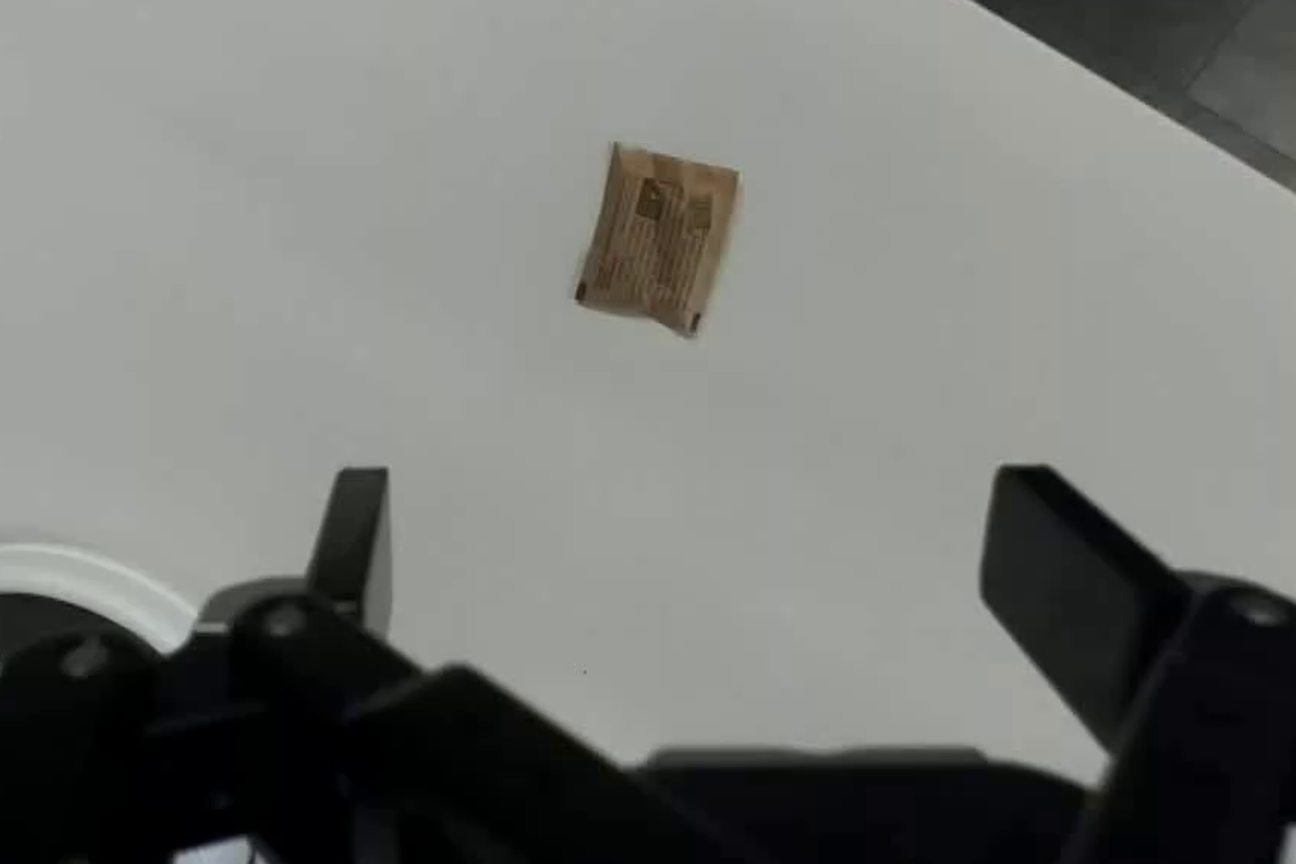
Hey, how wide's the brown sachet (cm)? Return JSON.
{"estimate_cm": 4.9}
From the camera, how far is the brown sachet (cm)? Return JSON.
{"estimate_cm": 42.2}
